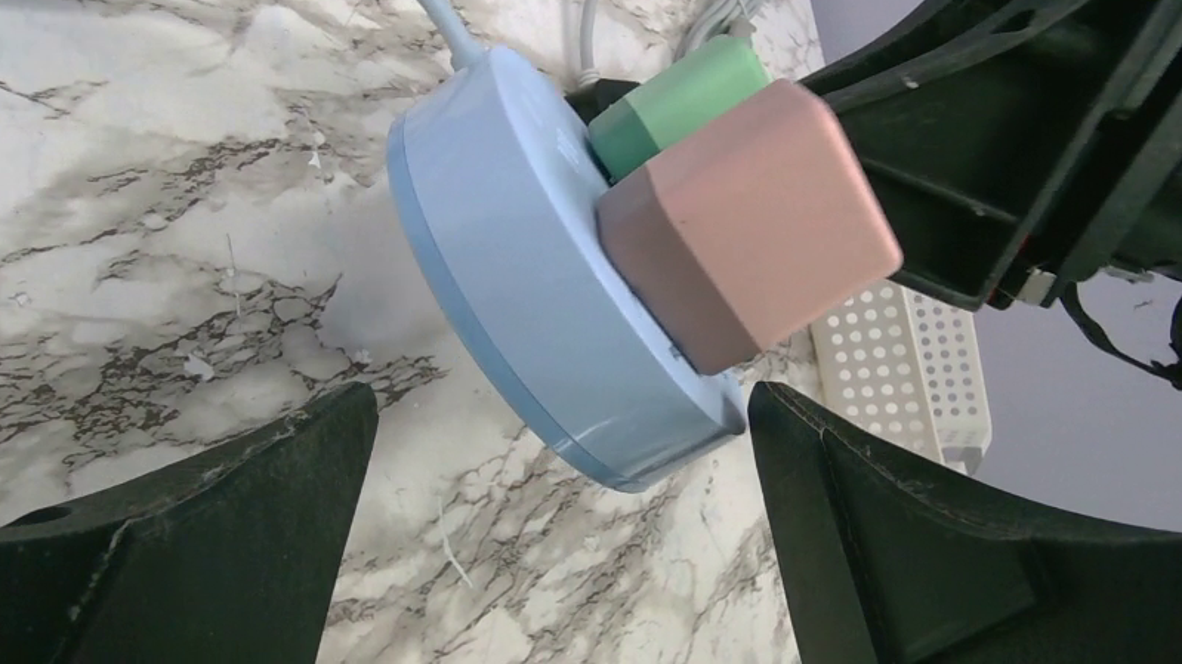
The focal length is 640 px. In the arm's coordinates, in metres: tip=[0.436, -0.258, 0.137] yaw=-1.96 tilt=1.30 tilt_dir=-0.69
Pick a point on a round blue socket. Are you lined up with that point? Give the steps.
Round blue socket: at (496, 182)
Where the gripper would land if it went straight down: (565, 397)
Offset right in the image: about -0.045 m
Offset up in the image: about 0.028 m
Image right, in the arm's axes = (cos(yaw), sin(yaw)) = (cos(-1.96), sin(-1.96)) = (-0.379, -0.925)
Image up, in the arm's axes = (-sin(yaw), cos(yaw)) = (0.925, -0.379)
Move = offset right * image right + offset up * image up = -0.045 * (-0.379, -0.925) + 0.028 * (0.925, -0.379) = (0.043, 0.031) m
New position = tip + move = (0.436, -0.258) + (0.043, 0.031) = (0.479, -0.227) m
Length of the move = sqrt(0.043^2 + 0.031^2) = 0.053 m
Lined up (within 0.02 m)? 0.053 >= 0.02, so no
